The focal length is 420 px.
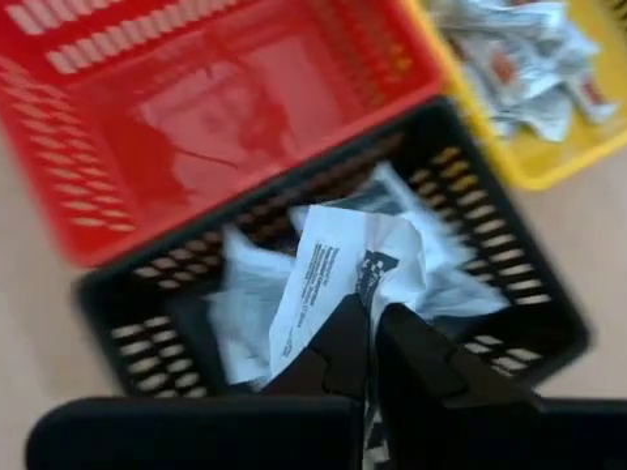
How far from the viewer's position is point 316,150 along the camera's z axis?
5.99 inches

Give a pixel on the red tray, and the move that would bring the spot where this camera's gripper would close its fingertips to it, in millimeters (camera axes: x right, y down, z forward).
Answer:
(114,216), offset (-97, -27, 71)

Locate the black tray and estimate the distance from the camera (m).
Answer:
(530, 345), 0.167 m

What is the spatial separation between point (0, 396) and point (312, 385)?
0.188 meters

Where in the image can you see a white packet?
[328,266]

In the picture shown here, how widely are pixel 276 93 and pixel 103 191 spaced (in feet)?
0.306

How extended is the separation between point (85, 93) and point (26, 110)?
1.96 inches

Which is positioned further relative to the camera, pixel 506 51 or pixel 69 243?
pixel 506 51

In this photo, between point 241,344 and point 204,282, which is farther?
point 204,282

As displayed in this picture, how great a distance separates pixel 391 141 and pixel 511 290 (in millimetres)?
80

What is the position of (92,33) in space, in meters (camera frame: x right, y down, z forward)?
(-0.097, -0.088, 0.187)

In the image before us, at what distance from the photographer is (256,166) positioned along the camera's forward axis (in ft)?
0.674

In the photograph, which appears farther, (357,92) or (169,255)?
(357,92)

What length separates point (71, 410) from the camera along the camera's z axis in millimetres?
35

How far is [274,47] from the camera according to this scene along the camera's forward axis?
0.709 feet

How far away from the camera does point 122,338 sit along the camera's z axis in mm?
147

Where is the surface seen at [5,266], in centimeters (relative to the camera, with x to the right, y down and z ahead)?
(-13.8, 1.4, 19.1)

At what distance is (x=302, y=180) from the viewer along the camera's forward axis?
0.518ft

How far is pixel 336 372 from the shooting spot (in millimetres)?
64

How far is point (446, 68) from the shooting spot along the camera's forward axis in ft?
0.525

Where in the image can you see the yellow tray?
[563, 157]
